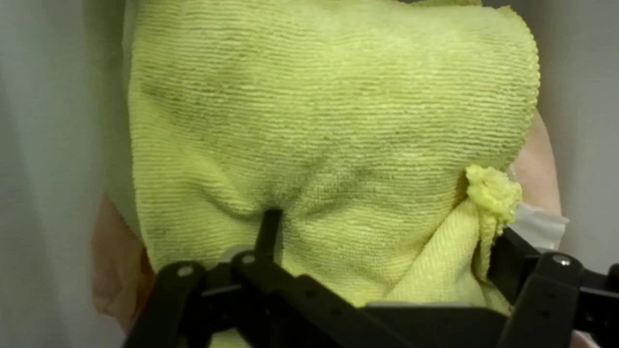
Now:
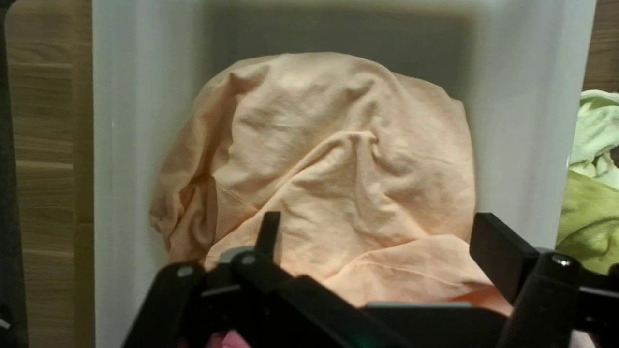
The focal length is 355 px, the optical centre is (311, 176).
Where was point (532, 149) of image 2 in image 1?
out of view
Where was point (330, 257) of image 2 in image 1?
hidden
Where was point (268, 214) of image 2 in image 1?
on the gripper
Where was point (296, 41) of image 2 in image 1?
hidden
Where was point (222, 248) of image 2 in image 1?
hidden
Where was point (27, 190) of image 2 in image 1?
out of view
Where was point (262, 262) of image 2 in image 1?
on the gripper
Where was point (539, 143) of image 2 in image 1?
out of view
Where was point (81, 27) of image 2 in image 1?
out of view
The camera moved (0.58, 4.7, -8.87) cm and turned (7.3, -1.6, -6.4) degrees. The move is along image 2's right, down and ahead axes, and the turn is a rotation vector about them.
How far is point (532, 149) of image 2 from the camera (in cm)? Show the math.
Match in image 1: out of view, so can't triangulate
Estimated depth ~ 19.5 cm
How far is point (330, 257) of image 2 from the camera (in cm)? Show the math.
Match in image 1: hidden, so can't triangulate
Estimated depth ~ 26.5 cm
